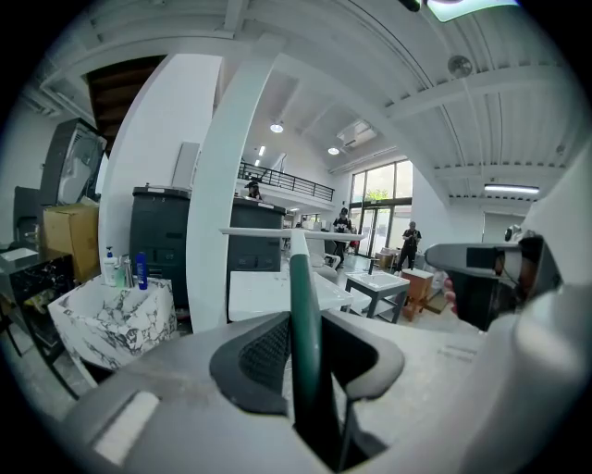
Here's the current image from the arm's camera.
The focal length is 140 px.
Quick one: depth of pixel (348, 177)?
263.3 in

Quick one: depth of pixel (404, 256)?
134.4 in

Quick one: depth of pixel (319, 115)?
166.7 in

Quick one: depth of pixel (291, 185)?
255.7 in

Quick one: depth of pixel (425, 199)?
139.5 in

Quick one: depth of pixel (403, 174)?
177.4 in

